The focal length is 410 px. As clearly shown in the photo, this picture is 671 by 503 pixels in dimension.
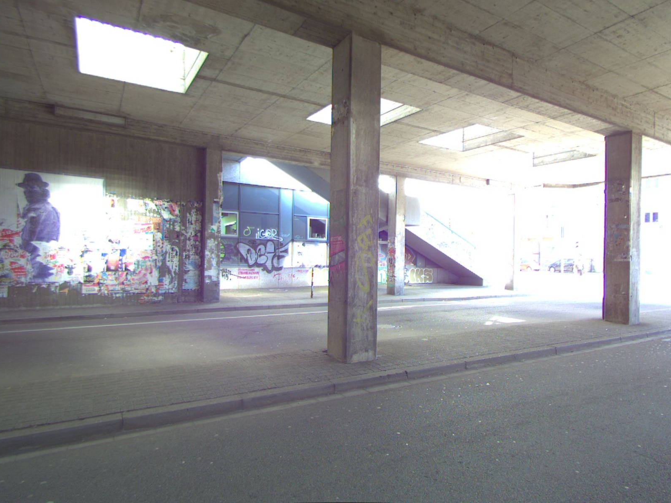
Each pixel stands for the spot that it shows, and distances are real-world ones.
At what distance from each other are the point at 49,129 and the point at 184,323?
20.5ft

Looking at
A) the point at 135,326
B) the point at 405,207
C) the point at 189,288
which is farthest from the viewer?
the point at 405,207

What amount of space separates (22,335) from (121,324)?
162 cm

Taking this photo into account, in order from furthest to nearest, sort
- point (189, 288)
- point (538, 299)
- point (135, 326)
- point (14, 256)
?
point (538, 299) → point (189, 288) → point (14, 256) → point (135, 326)

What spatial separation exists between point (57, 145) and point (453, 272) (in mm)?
18313

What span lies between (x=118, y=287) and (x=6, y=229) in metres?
2.78

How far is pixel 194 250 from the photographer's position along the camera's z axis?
487 inches

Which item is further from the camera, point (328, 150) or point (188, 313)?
point (188, 313)

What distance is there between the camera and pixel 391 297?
14501mm

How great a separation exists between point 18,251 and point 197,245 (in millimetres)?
4208

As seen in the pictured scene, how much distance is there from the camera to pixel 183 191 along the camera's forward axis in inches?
481

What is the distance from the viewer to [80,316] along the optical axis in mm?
9864

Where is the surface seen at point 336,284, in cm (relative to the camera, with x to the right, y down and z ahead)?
(1, 41, 529)

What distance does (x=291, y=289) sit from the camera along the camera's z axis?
52.3 ft

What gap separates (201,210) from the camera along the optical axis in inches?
483

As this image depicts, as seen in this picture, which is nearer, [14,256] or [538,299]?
[14,256]

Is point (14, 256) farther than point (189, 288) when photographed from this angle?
No

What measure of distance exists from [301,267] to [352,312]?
12.8 metres

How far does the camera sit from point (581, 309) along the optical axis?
11.4 meters

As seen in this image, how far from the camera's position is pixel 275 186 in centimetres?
1728

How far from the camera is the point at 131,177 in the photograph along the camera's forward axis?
11.6 metres

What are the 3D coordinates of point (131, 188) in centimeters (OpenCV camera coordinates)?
(-560, -167, 1154)

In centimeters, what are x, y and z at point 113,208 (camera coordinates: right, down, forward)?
(-599, -113, 1136)
